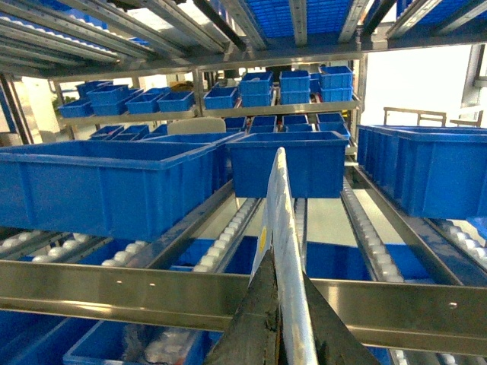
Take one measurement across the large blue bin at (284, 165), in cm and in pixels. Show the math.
True span ≈ 30.5 cm
Edges: (232, 165), (343, 165)
Span in pixels = 343 - 232 = 111 px
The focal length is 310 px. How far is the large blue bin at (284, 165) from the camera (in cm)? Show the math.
Depth = focal length · true span / span in pixels = 310 · 30.5 / 111 = 85.2 cm
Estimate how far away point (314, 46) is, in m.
1.076
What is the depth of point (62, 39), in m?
0.977
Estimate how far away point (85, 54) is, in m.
1.124
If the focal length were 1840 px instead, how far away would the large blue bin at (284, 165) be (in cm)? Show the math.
Depth = focal length · true span / span in pixels = 1840 · 30.5 / 111 = 505.6 cm
